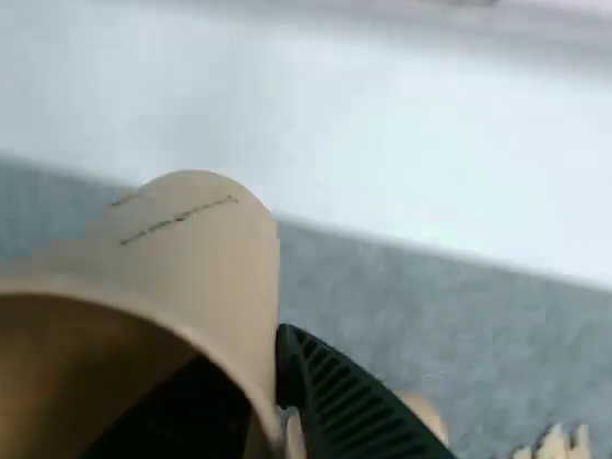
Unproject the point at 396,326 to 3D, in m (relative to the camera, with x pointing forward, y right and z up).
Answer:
(0.425, 0.078, -0.084)

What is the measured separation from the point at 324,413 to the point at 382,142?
0.348 meters

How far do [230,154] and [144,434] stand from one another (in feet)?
1.322

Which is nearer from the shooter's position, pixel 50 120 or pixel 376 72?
pixel 376 72

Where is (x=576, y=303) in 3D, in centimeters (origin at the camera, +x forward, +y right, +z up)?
(45.0, 24.4, -6.7)

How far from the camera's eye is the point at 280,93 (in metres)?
0.412

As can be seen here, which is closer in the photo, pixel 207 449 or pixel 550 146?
pixel 207 449

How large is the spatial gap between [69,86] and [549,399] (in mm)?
489

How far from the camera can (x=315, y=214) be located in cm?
50.0

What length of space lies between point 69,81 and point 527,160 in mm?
403

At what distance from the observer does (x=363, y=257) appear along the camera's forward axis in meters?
0.479

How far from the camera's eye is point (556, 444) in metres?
0.358

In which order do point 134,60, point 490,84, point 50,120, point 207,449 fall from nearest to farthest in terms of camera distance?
point 207,449, point 490,84, point 134,60, point 50,120

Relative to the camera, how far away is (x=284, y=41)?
37.8 centimetres

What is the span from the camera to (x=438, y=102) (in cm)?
38.3

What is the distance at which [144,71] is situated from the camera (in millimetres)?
430

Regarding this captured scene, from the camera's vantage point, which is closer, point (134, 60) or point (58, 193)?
point (134, 60)

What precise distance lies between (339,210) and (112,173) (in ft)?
0.804

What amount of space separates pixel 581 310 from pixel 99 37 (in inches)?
18.75

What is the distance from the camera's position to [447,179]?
1.414 ft

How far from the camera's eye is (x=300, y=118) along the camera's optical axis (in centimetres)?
42.5

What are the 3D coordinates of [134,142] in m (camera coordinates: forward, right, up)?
(0.492, -0.167, 0.085)

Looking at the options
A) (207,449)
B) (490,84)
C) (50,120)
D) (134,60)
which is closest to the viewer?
(207,449)
